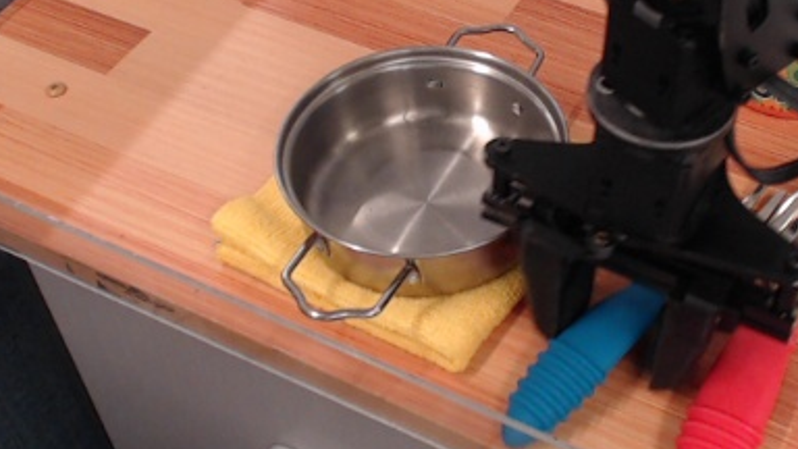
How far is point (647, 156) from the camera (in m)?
0.33
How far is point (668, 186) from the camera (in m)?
0.34
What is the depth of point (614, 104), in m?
0.33
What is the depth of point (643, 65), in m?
0.32
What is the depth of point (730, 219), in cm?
36.7
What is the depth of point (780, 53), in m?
0.32
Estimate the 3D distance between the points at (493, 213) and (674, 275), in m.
0.06
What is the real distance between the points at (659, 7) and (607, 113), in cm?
3.5
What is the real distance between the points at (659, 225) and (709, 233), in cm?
1.8
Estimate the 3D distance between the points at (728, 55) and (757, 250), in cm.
7.9
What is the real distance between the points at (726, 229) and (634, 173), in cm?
3.8
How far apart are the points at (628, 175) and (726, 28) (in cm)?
6.7
